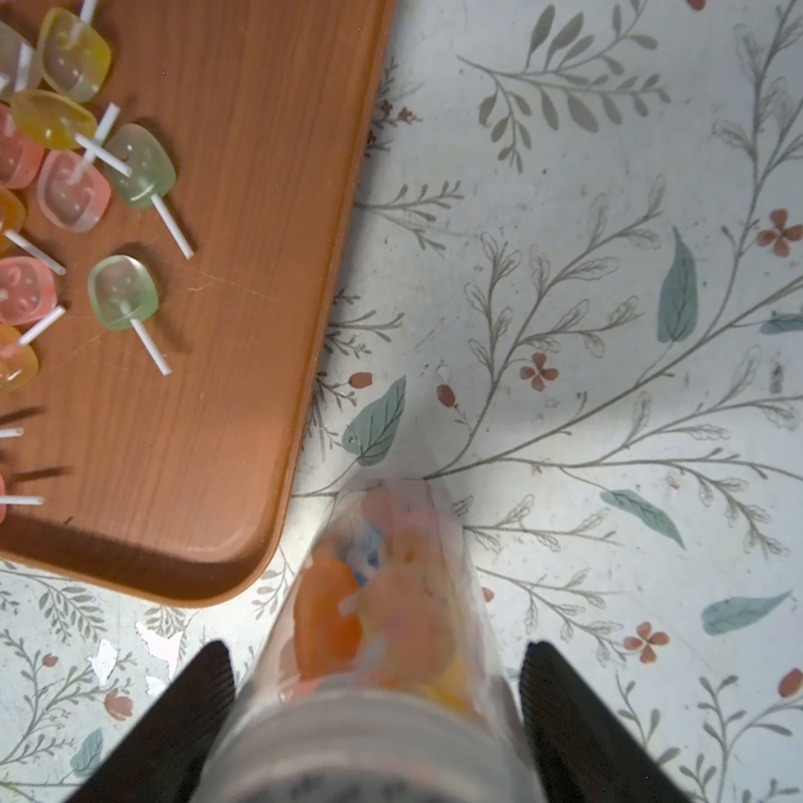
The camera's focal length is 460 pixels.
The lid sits 4 centimetres from the gripper's fingertips.
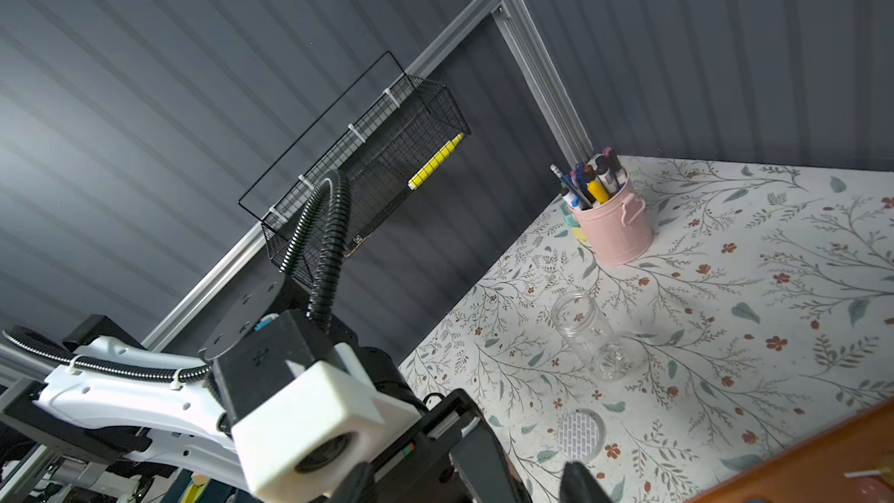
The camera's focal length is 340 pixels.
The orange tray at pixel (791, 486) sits 35 centimetres from the gripper's fingertips.
